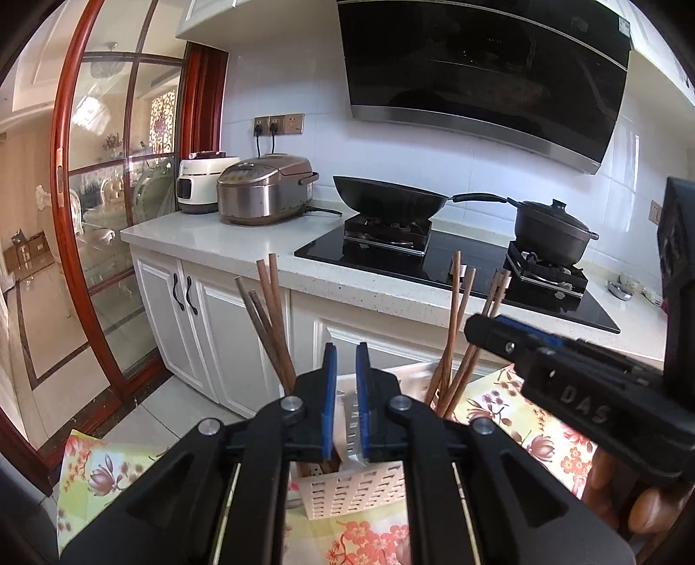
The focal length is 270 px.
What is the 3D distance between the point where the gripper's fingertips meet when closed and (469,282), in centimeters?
15.1

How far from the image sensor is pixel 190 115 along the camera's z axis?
931mm

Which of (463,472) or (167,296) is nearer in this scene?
(463,472)

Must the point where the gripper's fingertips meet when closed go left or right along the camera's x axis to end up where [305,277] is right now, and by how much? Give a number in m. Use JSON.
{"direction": "left", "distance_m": 0.075}

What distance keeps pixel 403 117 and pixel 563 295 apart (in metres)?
0.709

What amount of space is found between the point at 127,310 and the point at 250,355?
32.08 inches

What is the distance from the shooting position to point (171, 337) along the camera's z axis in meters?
0.876

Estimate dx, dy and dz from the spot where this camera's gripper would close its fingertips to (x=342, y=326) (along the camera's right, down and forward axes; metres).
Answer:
(-0.008, 0.048, 0.418)

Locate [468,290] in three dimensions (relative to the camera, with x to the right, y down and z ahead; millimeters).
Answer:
(109, 4, 222)

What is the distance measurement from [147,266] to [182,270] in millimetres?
238

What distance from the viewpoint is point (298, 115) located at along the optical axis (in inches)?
36.34

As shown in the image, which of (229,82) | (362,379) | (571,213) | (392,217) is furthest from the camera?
(229,82)

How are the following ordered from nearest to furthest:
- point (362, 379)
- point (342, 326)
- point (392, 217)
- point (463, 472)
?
point (463, 472) → point (362, 379) → point (342, 326) → point (392, 217)

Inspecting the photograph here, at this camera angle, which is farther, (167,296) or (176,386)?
(176,386)

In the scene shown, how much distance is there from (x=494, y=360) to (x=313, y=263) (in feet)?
1.335

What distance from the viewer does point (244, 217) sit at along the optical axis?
0.737 meters

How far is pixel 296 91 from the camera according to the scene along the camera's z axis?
2.901 feet

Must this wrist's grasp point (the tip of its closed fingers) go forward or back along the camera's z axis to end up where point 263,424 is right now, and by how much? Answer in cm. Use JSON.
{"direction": "back", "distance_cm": 6.3}

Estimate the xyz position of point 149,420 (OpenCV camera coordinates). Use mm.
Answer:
(-893, 611, 856)

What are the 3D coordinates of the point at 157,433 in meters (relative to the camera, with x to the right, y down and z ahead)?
(-0.819, 0.636, 0.814)

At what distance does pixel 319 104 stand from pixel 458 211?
26.86 inches

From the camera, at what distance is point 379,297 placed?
0.454 meters

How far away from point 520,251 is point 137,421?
5.256 feet

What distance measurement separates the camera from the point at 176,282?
698 mm

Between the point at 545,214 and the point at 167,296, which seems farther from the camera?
the point at 167,296

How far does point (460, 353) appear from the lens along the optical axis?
47.3cm

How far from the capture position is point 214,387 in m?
0.899
